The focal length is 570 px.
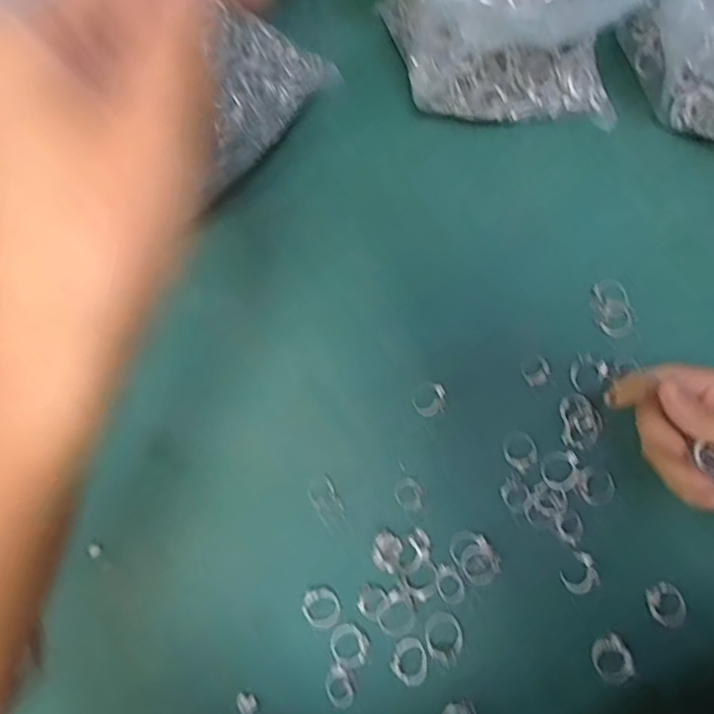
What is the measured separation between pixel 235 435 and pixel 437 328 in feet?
0.524

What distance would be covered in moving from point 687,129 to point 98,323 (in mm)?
411

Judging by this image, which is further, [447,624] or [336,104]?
[336,104]

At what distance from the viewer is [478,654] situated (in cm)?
35.1

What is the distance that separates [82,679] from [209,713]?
0.082 m

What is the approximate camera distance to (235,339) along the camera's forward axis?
0.411 m

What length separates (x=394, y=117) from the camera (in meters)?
0.421

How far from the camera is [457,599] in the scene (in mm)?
358

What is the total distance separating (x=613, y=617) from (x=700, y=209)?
0.283 m

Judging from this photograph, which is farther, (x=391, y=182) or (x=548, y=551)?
(x=391, y=182)

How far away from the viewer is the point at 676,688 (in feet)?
1.131

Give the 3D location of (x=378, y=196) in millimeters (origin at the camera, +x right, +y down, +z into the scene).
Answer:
(17, -122, 420)

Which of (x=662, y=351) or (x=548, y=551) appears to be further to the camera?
(x=662, y=351)

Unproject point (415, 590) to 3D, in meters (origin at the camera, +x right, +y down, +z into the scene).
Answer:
(0.038, 0.143, 0.361)

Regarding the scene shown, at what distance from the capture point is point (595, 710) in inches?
13.60

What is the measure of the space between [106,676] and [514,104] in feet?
1.520

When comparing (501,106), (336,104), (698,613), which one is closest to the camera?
(698,613)

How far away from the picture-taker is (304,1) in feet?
1.508

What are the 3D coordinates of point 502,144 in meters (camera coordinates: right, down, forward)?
(0.111, -0.162, 0.408)

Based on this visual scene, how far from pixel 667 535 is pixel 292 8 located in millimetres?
490

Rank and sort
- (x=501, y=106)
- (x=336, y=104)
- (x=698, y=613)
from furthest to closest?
1. (x=336, y=104)
2. (x=501, y=106)
3. (x=698, y=613)

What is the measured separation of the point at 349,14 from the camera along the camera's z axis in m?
0.448

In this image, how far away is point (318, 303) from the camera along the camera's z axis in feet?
1.370
